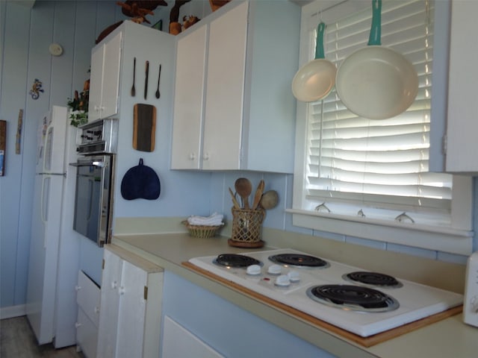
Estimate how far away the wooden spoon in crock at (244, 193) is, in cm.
201.2
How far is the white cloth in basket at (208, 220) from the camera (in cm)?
222.3
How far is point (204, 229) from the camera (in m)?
2.211
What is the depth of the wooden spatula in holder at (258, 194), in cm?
193.7
